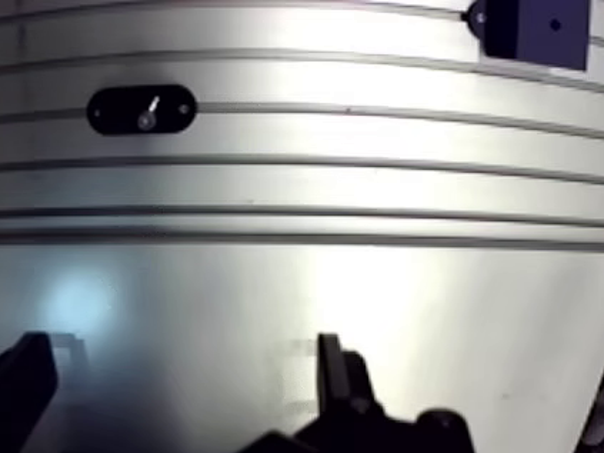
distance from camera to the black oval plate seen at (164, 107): 18.6 inches.
